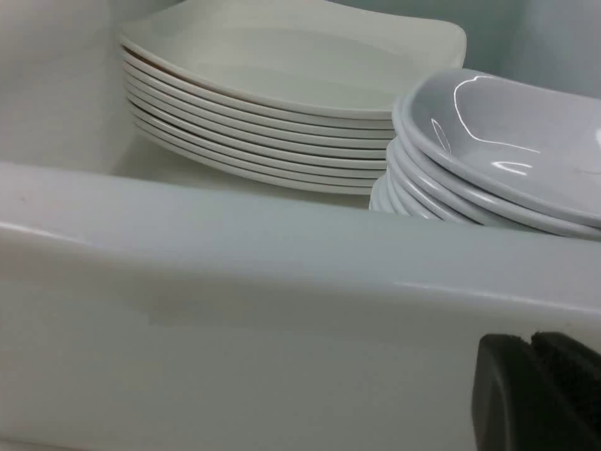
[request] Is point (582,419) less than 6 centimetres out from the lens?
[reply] Nope.
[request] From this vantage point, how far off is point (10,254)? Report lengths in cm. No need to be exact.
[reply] 14 centimetres.
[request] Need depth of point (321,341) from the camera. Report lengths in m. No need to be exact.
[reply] 0.14 metres.
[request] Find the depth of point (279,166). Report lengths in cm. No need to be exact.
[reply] 37 centimetres.
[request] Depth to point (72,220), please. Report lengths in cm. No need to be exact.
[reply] 13 centimetres.
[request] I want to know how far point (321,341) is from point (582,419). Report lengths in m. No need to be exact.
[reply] 0.07 metres.
